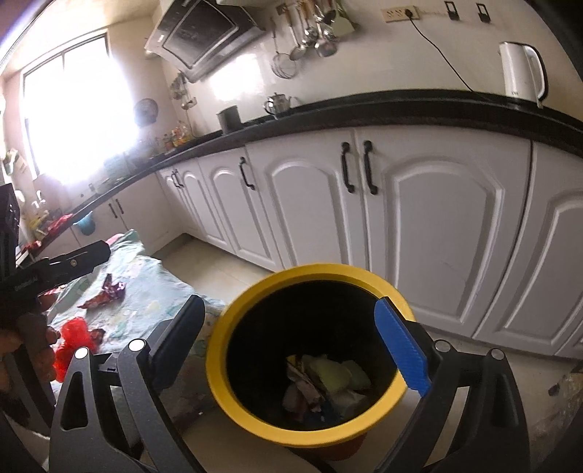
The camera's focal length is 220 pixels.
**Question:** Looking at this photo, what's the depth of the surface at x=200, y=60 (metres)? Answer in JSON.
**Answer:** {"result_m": 1.143}

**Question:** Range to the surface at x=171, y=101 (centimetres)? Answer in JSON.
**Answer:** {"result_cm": 181.4}

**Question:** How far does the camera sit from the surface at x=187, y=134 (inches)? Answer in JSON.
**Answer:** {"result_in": 67.3}

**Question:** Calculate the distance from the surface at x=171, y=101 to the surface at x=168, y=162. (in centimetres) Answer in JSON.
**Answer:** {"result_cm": 127.4}

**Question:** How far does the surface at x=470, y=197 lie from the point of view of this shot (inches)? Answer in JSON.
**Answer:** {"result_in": 13.3}

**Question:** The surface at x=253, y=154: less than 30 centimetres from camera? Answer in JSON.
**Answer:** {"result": false}

